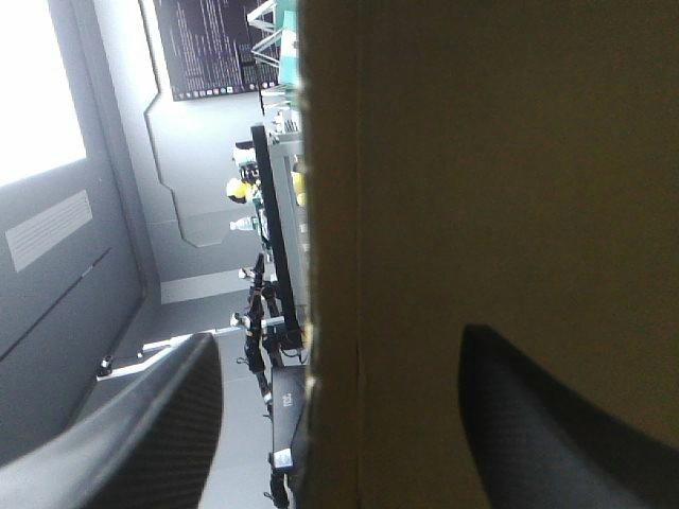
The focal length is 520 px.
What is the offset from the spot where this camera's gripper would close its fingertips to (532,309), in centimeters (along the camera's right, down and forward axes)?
(5.5, -0.8, 3.1)

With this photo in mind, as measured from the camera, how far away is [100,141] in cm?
380.2

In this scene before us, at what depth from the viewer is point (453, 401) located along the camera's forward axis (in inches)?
5.92

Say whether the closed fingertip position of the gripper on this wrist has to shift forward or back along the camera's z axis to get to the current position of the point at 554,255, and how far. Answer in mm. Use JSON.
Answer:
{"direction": "forward", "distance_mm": 28}

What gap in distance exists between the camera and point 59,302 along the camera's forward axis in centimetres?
335.4

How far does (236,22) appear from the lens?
147.24 inches

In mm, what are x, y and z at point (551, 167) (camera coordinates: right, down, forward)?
(59, -17, 144)

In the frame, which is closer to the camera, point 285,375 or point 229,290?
point 285,375

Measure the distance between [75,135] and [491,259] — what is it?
381.2 cm

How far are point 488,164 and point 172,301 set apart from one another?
473.6 cm

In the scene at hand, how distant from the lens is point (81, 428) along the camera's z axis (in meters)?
0.08

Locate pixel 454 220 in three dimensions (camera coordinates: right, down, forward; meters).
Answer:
(0.032, -0.002, 0.142)

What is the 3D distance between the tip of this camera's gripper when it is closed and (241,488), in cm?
347.7

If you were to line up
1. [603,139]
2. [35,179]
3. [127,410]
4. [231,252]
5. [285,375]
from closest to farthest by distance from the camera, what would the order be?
[127,410]
[603,139]
[285,375]
[35,179]
[231,252]

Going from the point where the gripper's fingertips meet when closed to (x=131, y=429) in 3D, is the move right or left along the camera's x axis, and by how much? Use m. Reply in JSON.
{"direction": "left", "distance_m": 0.031}

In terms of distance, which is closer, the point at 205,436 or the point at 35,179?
the point at 205,436

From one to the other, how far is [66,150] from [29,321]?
1089 millimetres

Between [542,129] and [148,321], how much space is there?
462.1 cm

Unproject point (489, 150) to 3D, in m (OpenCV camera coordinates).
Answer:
(0.041, -0.021, 0.141)

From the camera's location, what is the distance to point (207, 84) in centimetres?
387.6

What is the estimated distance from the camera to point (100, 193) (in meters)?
3.81

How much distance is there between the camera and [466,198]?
14.2 cm

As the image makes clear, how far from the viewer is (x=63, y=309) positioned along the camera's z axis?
3.38 m

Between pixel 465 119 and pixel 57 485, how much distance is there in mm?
117

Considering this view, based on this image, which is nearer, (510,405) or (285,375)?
(510,405)

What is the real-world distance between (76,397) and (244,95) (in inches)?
94.76

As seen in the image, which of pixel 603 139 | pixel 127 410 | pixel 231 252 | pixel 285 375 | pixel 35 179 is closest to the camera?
pixel 127 410
